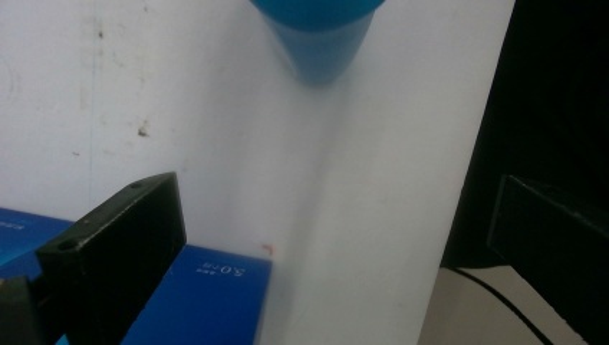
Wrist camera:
The segment joining the surface at x=572, y=306 and the blue bottle at x=316, y=36 has a length of 3.6 in.
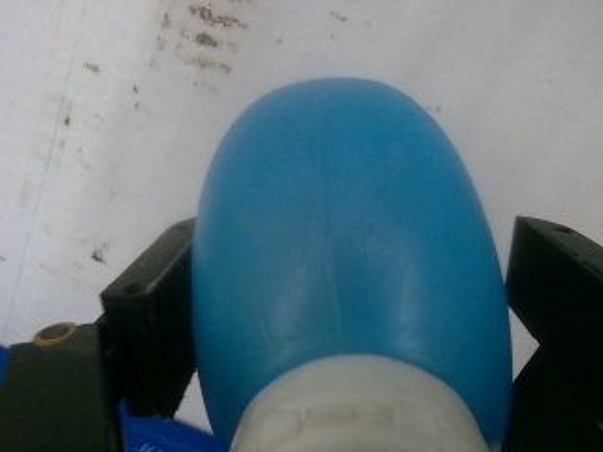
The segment joining the surface at x=72, y=200 and the surface at x=121, y=70 has a length of 3.0 in.
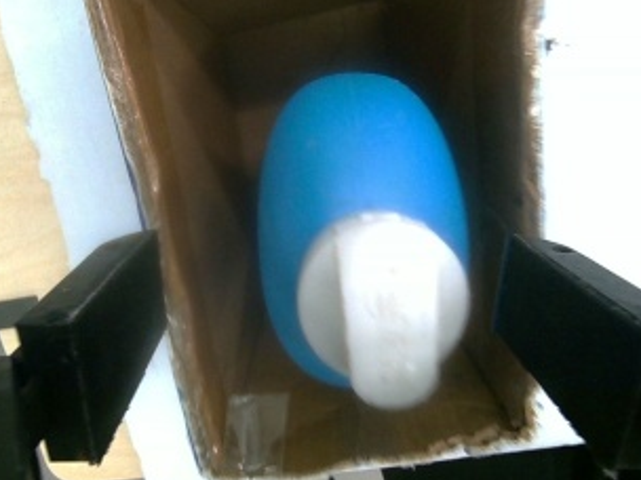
The segment joining the blue bottle at x=365, y=234 and the surface at x=583, y=468 has a length of 19.0 in.
